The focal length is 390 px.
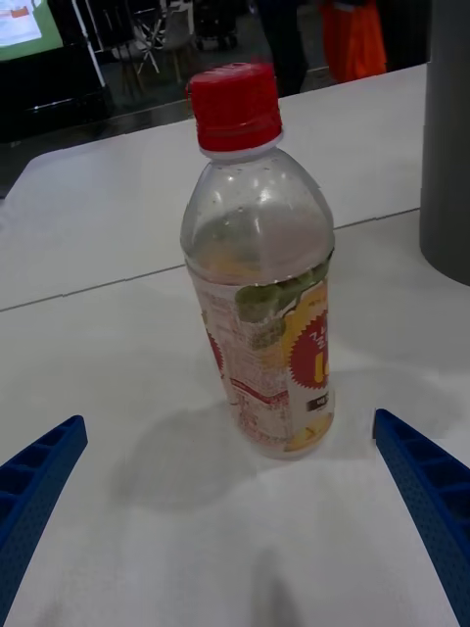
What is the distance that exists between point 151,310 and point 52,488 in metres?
0.275

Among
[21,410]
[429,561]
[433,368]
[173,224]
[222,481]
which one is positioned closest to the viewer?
[429,561]

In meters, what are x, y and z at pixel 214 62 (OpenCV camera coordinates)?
(-0.198, -2.686, 4.045)

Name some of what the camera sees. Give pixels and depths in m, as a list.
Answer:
- bottle [261, 293]: 0.157 m

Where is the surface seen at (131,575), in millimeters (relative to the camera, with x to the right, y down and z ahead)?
(-57, 145, 213)

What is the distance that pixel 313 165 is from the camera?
564 mm

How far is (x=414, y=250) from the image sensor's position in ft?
1.245

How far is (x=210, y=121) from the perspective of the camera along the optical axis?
133 mm

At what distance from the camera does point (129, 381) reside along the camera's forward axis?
12.51 inches

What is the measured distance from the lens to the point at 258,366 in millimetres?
186

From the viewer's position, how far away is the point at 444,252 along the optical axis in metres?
0.334

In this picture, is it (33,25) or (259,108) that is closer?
(259,108)

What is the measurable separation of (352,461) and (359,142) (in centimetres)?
52.2

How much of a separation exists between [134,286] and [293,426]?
255 millimetres

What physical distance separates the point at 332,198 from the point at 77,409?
0.378 metres

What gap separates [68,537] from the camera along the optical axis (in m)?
0.234

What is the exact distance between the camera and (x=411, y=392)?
0.266 meters

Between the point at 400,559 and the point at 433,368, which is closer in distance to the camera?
the point at 400,559
